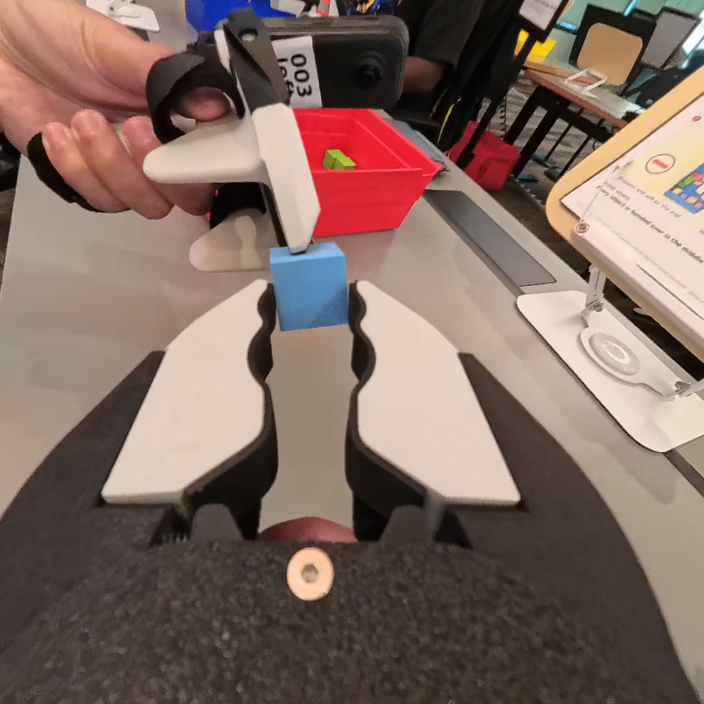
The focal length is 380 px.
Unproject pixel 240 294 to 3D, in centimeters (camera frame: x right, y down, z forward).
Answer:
(-3.5, -1.9, 11.1)

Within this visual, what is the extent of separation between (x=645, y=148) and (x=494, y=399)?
0.475m

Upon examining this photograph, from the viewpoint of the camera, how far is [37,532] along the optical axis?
2.19 inches

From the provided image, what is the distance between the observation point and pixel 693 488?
1.396 feet

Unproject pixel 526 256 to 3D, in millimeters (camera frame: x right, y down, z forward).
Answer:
(278, -164, 629)

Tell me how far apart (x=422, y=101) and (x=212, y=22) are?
681 millimetres

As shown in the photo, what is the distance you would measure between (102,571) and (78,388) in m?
0.271

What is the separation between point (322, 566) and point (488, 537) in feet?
0.086

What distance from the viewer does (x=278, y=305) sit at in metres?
0.127

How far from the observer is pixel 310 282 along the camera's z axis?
124 millimetres

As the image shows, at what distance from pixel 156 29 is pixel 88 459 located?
1264 millimetres

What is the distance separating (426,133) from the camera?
4.068 feet

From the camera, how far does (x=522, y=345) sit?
478 millimetres

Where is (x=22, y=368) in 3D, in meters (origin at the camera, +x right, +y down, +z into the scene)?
(-0.247, 0.010, 0.258)

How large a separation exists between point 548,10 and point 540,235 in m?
1.716

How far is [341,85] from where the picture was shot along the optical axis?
0.205 m

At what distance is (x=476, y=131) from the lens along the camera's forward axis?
3.672ft

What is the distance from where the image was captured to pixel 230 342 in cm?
9.4
